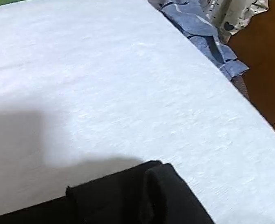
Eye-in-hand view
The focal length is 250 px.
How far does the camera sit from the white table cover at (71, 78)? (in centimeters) 19.8 centimeters.
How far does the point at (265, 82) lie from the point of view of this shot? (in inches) 32.1 inches.
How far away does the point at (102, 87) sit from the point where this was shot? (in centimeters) 19.9 centimeters.
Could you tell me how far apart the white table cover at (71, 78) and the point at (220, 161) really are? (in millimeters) 135 millimeters.
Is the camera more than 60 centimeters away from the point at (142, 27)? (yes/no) No.
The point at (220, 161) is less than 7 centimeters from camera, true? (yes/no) No.
